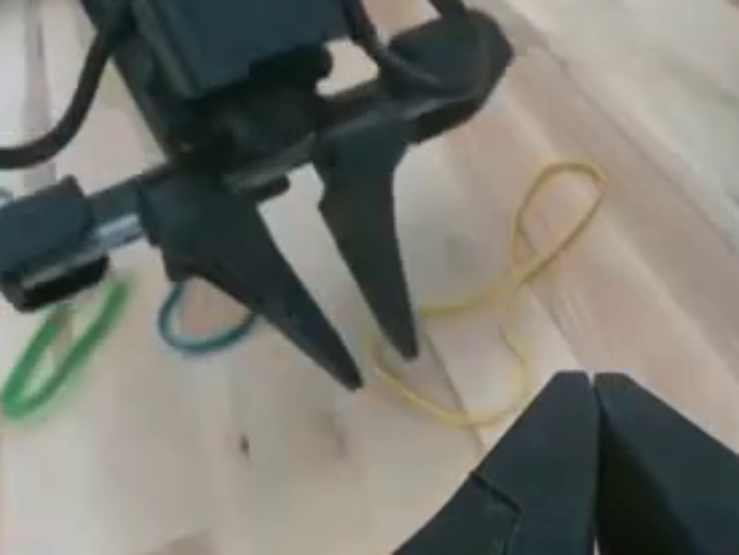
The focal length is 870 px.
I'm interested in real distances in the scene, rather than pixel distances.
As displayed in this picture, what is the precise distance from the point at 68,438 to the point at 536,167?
0.220 metres

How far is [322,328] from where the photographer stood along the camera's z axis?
28.8 cm

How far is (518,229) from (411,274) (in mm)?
49

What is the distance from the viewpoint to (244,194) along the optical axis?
11.26 inches

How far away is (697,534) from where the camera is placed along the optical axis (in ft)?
0.207

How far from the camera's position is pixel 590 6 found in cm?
46.0

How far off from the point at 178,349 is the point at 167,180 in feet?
0.329

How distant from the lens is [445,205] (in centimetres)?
38.4

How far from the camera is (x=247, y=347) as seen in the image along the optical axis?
14.12 inches

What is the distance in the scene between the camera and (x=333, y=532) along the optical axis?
0.294 meters

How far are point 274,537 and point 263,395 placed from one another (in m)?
0.059

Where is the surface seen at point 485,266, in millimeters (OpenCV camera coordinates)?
(48, -4, 354)

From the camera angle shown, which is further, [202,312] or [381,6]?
[381,6]

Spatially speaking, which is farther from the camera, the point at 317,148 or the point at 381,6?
the point at 381,6

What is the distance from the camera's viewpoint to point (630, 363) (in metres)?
0.305

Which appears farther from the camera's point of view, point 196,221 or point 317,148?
point 317,148

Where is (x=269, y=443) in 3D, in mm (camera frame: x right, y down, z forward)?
(-35, 60, 325)
